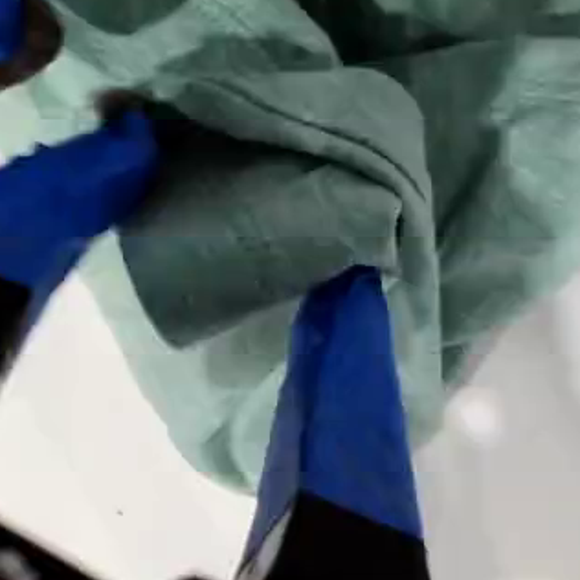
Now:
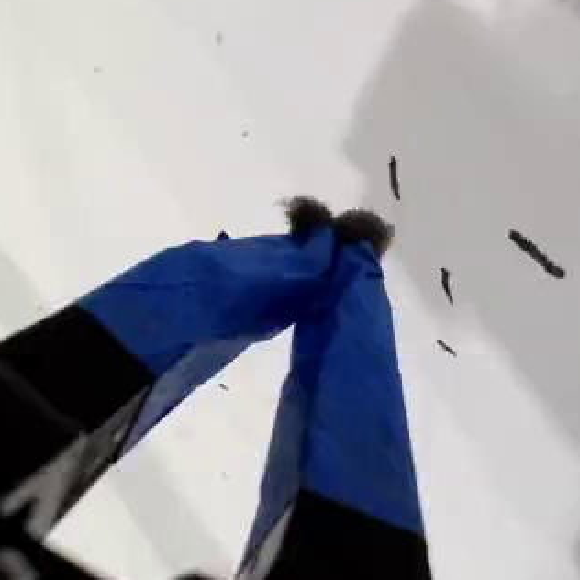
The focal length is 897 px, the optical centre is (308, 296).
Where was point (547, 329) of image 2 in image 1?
out of view
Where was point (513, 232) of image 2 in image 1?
out of view
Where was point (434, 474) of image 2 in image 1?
out of view
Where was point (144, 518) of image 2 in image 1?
out of view
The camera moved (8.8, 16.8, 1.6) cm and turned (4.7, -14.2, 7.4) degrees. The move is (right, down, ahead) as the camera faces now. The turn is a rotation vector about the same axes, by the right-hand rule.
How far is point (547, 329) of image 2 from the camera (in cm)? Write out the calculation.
In image 1: out of view, so can't triangulate
Estimated depth: about 21.4 cm
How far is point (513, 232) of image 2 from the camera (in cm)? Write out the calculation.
In image 1: out of view, so can't triangulate
Estimated depth: about 21.3 cm
